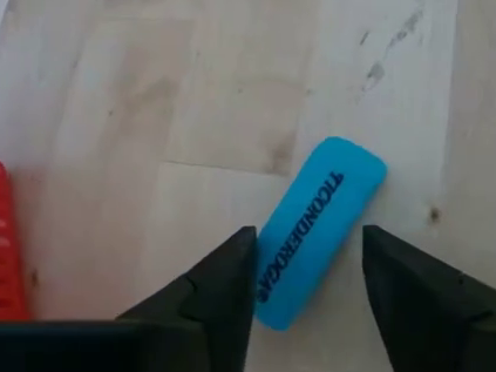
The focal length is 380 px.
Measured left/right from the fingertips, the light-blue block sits 0.2 centimeters to the right.
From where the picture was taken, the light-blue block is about 10.4 centimeters away.
